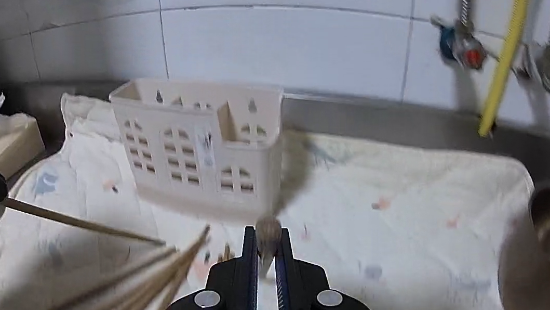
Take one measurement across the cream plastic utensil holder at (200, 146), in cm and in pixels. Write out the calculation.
True size ~ 15.7 cm
Edges: (190, 214), (198, 81)
Size in pixels = sqrt((198 - 190)**2 + (214 - 81)**2) = 133 px
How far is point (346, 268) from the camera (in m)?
0.304
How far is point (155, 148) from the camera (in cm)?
34.1
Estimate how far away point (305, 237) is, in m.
0.343
